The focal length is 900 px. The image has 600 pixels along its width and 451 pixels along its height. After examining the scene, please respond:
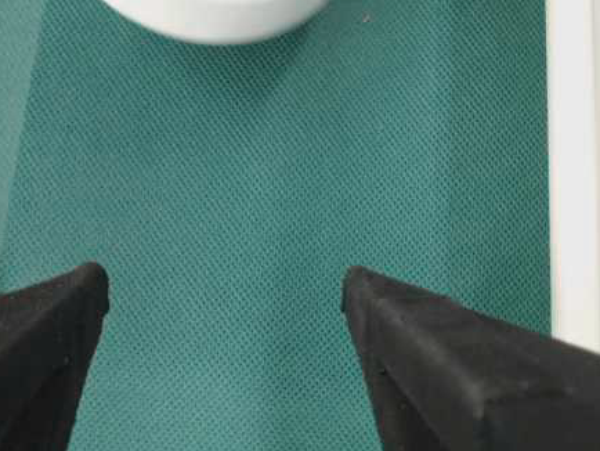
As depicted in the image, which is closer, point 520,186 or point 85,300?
point 85,300

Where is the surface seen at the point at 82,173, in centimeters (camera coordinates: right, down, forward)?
(-5.6, -1.3, 22.8)

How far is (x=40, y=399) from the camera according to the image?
0.419 feet

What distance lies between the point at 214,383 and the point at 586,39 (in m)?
0.117

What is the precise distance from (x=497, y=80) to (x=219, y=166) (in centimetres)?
7.9

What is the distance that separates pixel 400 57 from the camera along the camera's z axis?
0.245 m

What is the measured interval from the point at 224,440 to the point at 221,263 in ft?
0.145

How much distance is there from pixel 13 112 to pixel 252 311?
0.080 m

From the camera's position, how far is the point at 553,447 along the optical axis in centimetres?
8.2

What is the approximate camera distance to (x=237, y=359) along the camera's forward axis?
22.4cm

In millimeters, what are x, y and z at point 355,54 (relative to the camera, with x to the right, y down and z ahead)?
(15, -46, 244)

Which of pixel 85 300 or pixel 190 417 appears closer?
pixel 85 300

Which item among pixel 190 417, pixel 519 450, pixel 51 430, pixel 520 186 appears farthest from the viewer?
pixel 520 186

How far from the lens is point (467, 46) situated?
248 mm

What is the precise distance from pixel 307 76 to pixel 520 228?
0.069 meters

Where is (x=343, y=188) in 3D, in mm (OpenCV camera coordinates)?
(11, -10, 236)

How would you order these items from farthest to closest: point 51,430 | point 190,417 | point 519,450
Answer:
point 190,417
point 51,430
point 519,450

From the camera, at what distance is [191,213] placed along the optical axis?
0.230m

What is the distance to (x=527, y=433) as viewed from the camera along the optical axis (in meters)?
0.084

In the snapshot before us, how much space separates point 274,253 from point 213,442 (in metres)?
0.050

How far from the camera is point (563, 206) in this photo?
0.194 m

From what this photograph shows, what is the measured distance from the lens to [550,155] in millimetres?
198
